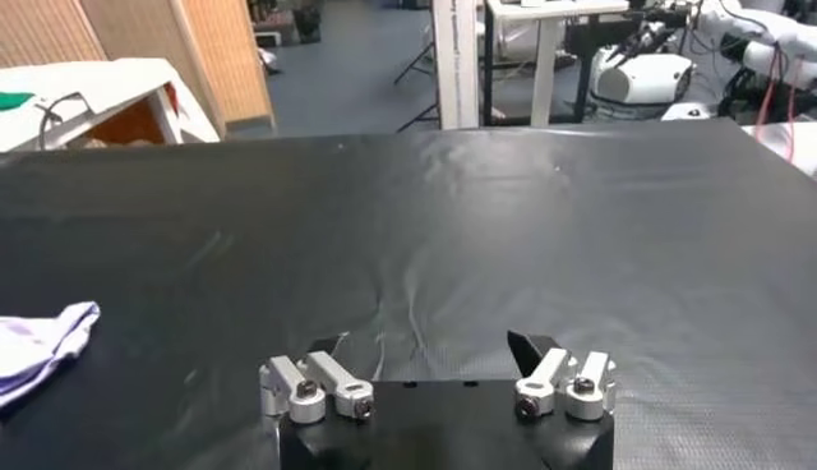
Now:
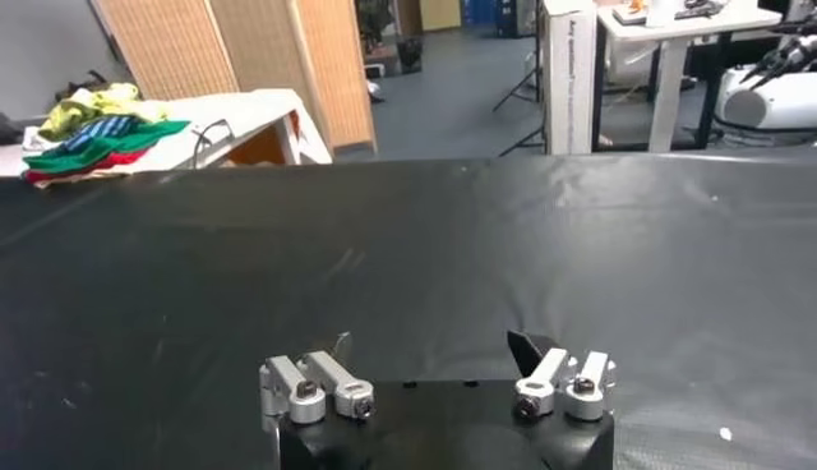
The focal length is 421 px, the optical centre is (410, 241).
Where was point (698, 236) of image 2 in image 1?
[541, 204]
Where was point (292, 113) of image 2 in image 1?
[167, 85]
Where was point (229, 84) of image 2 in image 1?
[91, 51]
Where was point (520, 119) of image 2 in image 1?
[419, 92]
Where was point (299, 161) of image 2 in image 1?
[180, 139]
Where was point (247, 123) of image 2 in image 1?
[107, 97]
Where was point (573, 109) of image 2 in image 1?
[460, 84]
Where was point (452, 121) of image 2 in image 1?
[353, 95]
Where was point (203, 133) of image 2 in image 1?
[51, 108]
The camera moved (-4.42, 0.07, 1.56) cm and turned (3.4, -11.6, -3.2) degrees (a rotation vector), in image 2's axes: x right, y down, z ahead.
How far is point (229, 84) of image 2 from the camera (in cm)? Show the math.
Same point in image 1: (91, 51)
Lens distortion: small
Without the rotation = (91, 51) rotated by (-3.4, 11.6, 3.2) degrees = (223, 87)
Disparity in x = 223 − 229 = -6 px, too small to triangulate
Depth by eye ≈ 236.6 cm
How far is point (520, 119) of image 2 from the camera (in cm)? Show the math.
Same point in image 1: (419, 92)
Lens distortion: small
Without the rotation = (419, 92) rotated by (-3.4, 11.6, 3.2) degrees = (513, 119)
Disparity in x = 513 − 520 = -7 px, too small to triangulate
Depth by eye ≈ 301.2 cm
